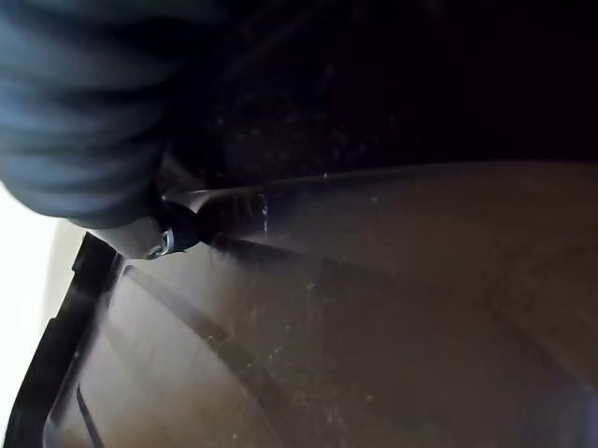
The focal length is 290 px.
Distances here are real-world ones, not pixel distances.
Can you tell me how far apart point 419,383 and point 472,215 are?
44mm

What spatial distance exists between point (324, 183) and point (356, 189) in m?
0.012

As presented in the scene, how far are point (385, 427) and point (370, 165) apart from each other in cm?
7.6

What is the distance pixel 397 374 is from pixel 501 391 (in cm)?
2.2

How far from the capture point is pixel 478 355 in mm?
68

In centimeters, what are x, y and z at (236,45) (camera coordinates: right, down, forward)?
(-1.3, -5.2, 7.9)

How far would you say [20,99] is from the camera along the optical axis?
0.053m

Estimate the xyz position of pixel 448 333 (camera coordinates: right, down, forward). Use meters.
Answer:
(0.040, 0.023, 0.073)

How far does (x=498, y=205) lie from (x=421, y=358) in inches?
1.65

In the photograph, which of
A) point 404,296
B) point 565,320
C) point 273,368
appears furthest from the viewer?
point 273,368

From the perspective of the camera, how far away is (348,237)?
93 millimetres

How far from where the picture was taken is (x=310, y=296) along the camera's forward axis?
9.7cm

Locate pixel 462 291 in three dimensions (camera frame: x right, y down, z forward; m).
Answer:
(0.043, 0.013, 0.072)

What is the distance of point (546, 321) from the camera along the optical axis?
62 mm

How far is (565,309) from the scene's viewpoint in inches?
2.38

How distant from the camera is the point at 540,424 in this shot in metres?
0.060

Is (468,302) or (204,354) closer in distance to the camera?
(468,302)

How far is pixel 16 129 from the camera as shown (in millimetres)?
58

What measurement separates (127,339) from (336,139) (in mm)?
155

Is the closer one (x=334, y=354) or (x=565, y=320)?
(x=565, y=320)

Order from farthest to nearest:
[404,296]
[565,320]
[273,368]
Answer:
[273,368] → [404,296] → [565,320]

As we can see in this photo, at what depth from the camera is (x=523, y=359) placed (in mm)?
63

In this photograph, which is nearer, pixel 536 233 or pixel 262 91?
pixel 536 233
